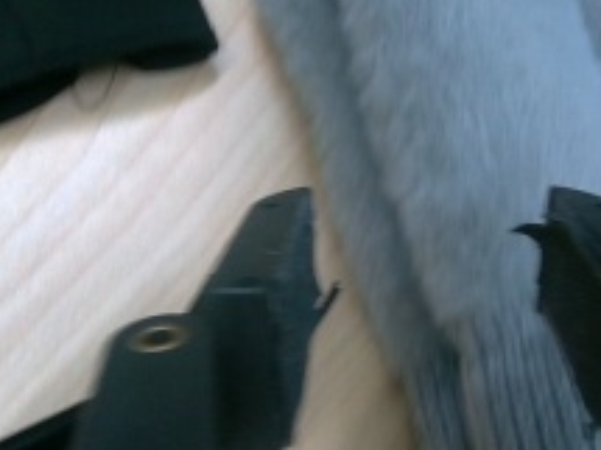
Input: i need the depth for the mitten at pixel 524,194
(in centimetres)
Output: 14.8 cm
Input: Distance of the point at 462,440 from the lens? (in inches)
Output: 5.9 in
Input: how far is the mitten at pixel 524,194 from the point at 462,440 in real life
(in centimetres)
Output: 6.5 cm
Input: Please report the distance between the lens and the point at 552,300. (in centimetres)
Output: 9.5 cm
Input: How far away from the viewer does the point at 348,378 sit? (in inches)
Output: 6.5 in
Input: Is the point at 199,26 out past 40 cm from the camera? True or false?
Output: False
